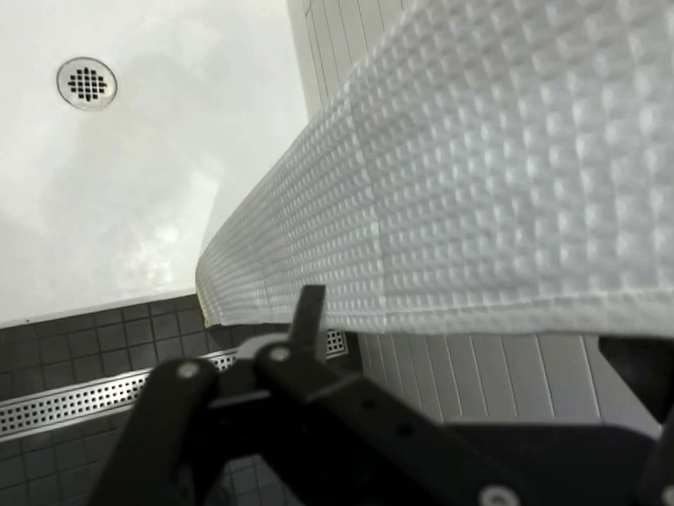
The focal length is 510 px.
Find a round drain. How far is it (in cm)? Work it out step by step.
Position in the image: (85, 79)
Opposite edges: (86, 57), (86, 109)
Size in the image = 109 - 57 = 52 px
Physical size ≈ 12.1 cm
Depth = focal length * physical size / size in the image = 510 * 12.1 / 52 = 118.7 cm
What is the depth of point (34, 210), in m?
1.06
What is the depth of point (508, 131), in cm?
16.8
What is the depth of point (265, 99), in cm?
128.2
